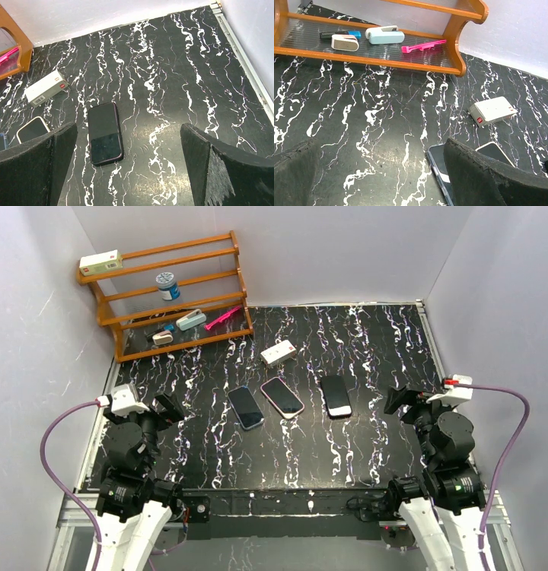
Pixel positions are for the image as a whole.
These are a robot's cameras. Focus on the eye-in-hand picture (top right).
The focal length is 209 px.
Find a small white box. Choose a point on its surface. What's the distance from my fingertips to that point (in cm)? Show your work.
Where the fingertips would meet: at (381, 142), depth ≈ 14.9 cm
Small white box: at (492, 111), depth ≈ 50.8 cm
Forward = object depth − fingertip depth = 50.8 − 14.9 = 35.9 cm
Right of the fingertips ≈ 26.7 cm
Down from the fingertips ≈ -3.4 cm
Total distance = √(forward² + right² + down²) = √(35.9² + 26.7² + (-3.4)²) = 44.9 cm
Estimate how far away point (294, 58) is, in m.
0.49
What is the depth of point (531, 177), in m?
0.08
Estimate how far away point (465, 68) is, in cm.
54.9
